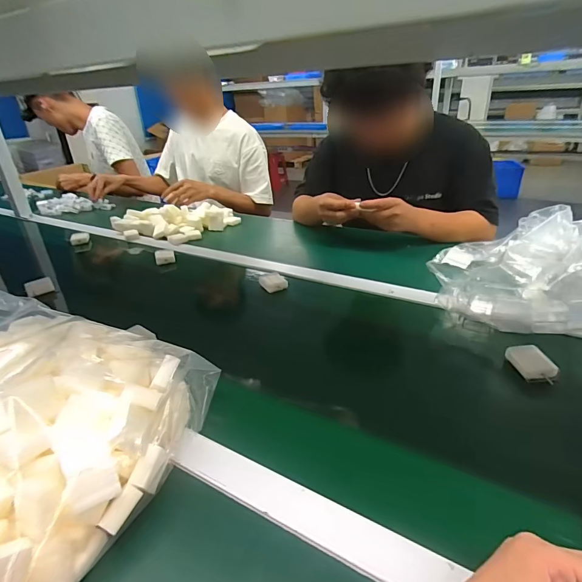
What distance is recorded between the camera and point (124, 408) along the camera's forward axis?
35.1cm

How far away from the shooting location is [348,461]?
40.5cm

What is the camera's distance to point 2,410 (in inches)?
12.50

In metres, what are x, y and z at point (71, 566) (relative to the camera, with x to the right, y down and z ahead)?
(-0.171, 0.215, 0.295)

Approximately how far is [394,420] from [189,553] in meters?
0.786

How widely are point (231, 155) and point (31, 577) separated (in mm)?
1172

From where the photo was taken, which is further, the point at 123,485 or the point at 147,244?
the point at 147,244

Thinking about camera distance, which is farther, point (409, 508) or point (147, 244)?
point (147, 244)

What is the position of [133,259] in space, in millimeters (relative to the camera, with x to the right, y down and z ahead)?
(-660, -134, 1584)

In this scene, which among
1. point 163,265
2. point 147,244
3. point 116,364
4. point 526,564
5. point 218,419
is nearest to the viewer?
point 526,564

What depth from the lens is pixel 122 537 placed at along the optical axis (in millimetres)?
339

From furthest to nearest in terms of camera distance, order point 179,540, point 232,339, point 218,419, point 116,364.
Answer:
point 232,339 > point 218,419 > point 116,364 > point 179,540

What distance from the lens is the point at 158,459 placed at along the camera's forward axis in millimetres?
350

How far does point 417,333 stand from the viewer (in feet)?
3.468

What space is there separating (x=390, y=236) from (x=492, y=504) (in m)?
0.650

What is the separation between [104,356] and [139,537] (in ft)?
0.597

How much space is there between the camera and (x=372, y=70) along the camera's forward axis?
2.681 ft

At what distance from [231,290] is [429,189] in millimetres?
873

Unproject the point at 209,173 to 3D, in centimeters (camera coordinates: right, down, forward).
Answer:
(-27.4, -39.4, 126.9)

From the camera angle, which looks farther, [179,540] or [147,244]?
[147,244]

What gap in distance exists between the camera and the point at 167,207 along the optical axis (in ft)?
3.418

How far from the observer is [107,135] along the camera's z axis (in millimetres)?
1403

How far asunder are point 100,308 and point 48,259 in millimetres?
340
